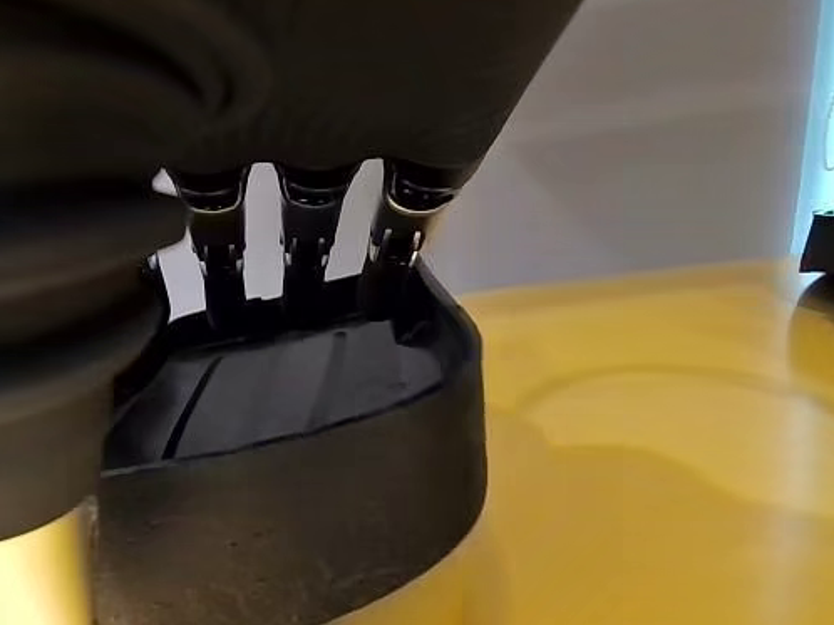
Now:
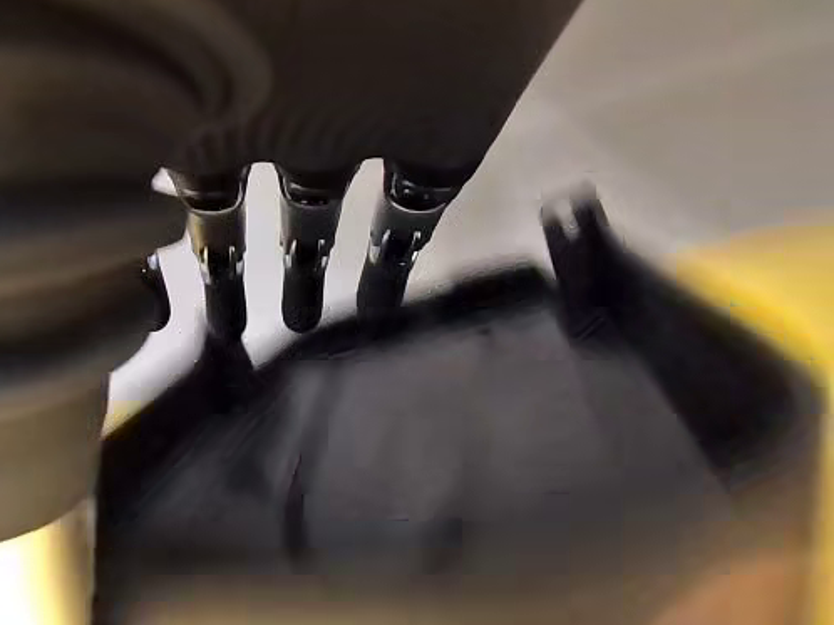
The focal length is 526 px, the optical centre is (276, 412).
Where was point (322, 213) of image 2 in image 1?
on the gripper
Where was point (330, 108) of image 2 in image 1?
on the gripper
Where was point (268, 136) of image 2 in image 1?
on the gripper
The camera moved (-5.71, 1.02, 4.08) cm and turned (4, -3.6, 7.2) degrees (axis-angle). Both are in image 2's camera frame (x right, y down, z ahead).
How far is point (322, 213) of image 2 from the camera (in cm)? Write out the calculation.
Match in image 1: it moves with the camera, so can't triangulate
Depth by eye: about 13.9 cm
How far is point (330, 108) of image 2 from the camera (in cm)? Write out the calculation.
Match in image 1: it moves with the camera, so can't triangulate
Depth by eye: about 7.1 cm
